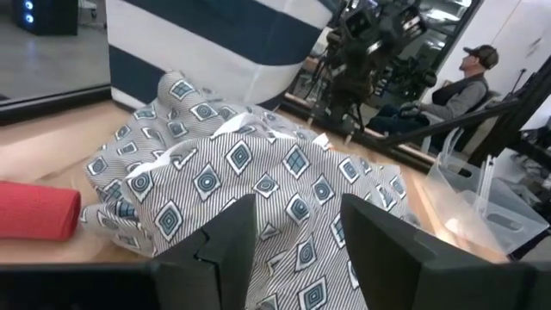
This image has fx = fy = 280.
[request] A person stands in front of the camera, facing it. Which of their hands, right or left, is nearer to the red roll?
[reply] Right.
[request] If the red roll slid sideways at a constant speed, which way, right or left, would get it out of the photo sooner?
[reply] Left.
